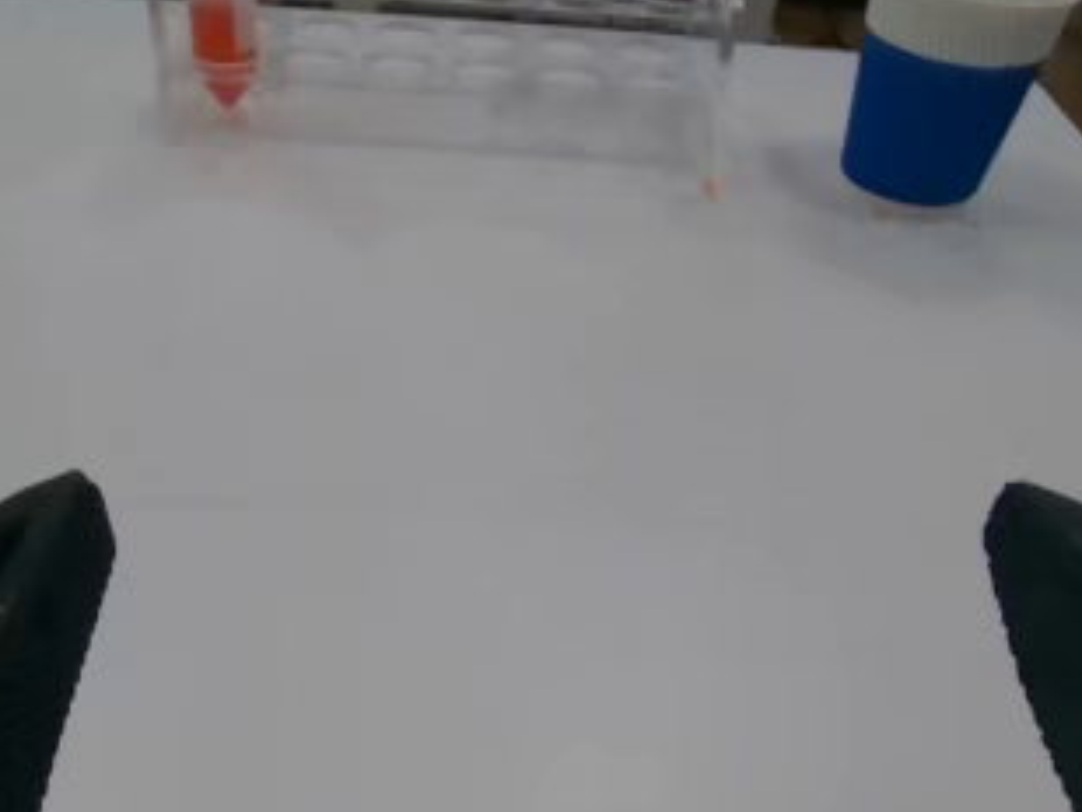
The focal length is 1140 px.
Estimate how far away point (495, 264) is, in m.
0.442
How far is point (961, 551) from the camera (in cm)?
33.9
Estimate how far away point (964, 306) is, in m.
0.440
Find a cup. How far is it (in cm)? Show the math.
Position in the image: (975, 5)
Endpoints: (862, 60), (1028, 89)
Size in the image = √((1028 − 862)² + (89 − 60)²) = 169 px
Real size ≈ 6.4 cm
Depth = focal length × real size ÷ size in the image = 1140 × 6.4 ÷ 169 = 43.2 cm
